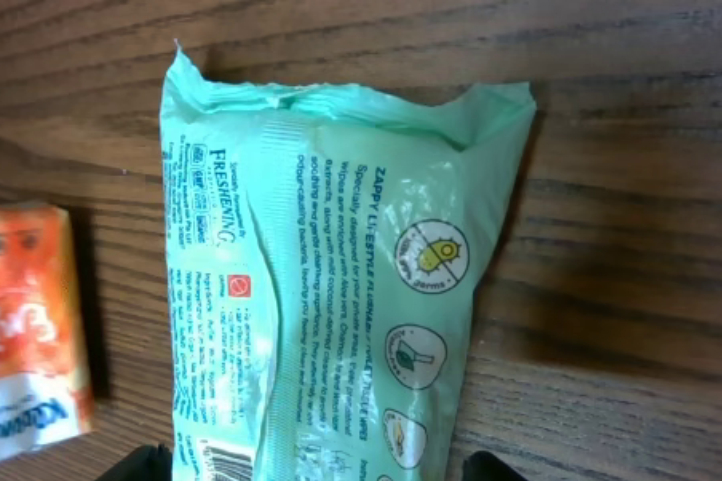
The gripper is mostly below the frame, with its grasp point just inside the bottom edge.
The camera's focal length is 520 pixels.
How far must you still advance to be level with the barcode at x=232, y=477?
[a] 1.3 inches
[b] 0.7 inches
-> [a] 1.3 inches
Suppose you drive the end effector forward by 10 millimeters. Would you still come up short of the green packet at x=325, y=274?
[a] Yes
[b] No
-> [a] Yes
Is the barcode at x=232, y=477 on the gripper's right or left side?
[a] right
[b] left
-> [b] left
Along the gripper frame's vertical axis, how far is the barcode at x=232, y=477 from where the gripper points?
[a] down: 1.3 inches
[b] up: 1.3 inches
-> [a] down: 1.3 inches
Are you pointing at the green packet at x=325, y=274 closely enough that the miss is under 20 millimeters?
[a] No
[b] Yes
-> [a] No
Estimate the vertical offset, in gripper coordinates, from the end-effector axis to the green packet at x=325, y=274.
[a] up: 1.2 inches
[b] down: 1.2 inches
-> [a] up: 1.2 inches
